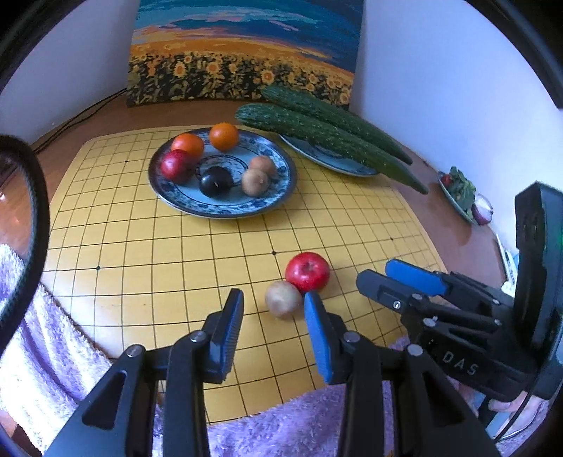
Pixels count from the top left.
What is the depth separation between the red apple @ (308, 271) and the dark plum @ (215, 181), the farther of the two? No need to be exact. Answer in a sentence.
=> The dark plum @ (215, 181) sits deeper in the scene than the red apple @ (308, 271), by 3 cm.
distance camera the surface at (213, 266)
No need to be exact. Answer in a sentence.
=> The surface at (213, 266) lies at roughly 15 cm from the camera.
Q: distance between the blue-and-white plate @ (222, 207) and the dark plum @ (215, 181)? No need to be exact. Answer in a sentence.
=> A straight line from the blue-and-white plate @ (222, 207) to the dark plum @ (215, 181) would be 2 cm long.
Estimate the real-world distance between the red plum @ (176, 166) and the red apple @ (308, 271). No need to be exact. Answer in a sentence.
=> In the real scene, the red plum @ (176, 166) and the red apple @ (308, 271) are separated by 14 cm, point to point.
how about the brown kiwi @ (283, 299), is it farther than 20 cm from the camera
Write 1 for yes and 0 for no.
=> 0
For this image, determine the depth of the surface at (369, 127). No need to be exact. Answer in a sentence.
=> The distance from the camera to the surface at (369, 127) is 28 cm.
